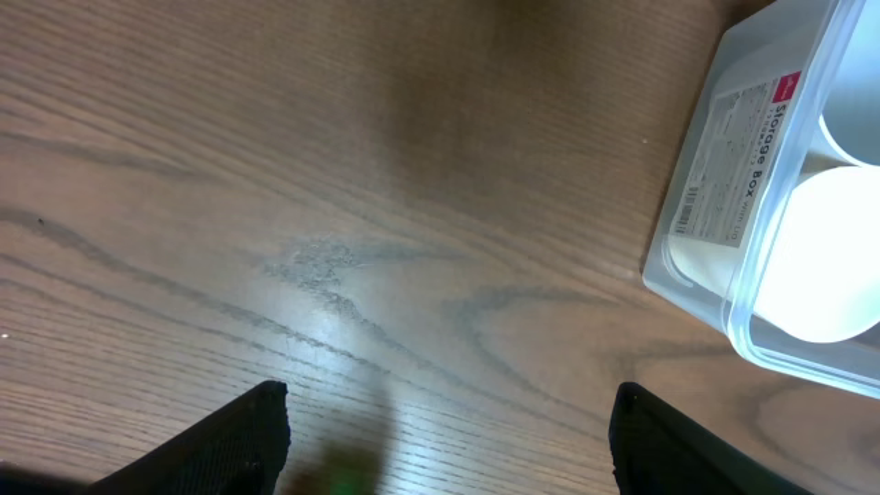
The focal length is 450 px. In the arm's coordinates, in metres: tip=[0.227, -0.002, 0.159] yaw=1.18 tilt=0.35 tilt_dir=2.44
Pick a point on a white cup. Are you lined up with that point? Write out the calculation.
White cup: at (847, 132)
Going straight down, the gripper lands at: (414, 271)
Gap right in the picture ≈ 0.190 m
Gap up in the picture ≈ 0.075 m
Picture right, in the arm's axes = (cos(yaw), sin(yaw)) = (cos(1.18), sin(1.18)) = (0.381, 0.925)
Picture up, in the arm's axes = (-sin(yaw), cos(yaw)) = (-0.925, 0.381)
Move = gap right * picture right + gap up * picture up = 0.190 * (0.381, 0.925) + 0.075 * (-0.925, 0.381) = (0.003, 0.204) m
Target = tip + move = (0.227, -0.002) + (0.003, 0.204) = (0.230, 0.202) m
Length of the move = sqrt(0.003^2 + 0.204^2) = 0.204 m
Lined up (within 0.02 m)? 0.204 >= 0.02, so no
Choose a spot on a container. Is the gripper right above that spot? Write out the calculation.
Container: at (750, 171)
Going straight down, the gripper lands at: (414, 271)
Gap right in the picture ≈ 0.140 m
Gap up in the picture ≈ 0.057 m
Picture right, in the arm's axes = (cos(yaw), sin(yaw)) = (cos(1.18), sin(1.18)) = (0.381, 0.925)
Picture up, in the arm's axes = (-sin(yaw), cos(yaw)) = (-0.925, 0.381)
Move = gap right * picture right + gap up * picture up = 0.140 * (0.381, 0.925) + 0.057 * (-0.925, 0.381) = (0.001, 0.151) m
Target = tip + move = (0.227, -0.002) + (0.001, 0.151) = (0.228, 0.149) m
Length of the move = sqrt(0.001^2 + 0.151^2) = 0.151 m
Lined up (within 0.02 m)? 0.151 >= 0.02, so no
